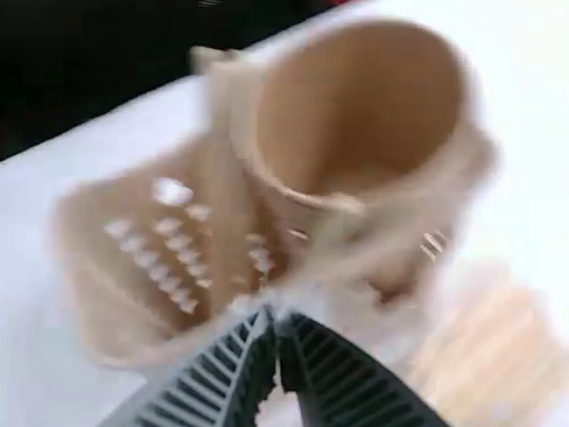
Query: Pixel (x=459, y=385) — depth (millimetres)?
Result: 290 millimetres
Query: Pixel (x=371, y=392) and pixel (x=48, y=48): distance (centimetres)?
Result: 56.2 centimetres
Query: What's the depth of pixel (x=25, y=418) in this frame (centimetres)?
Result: 31.9 centimetres
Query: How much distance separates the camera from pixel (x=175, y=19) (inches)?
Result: 23.8 inches
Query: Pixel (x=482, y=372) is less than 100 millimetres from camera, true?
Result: No
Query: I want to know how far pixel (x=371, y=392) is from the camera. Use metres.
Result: 0.097 metres
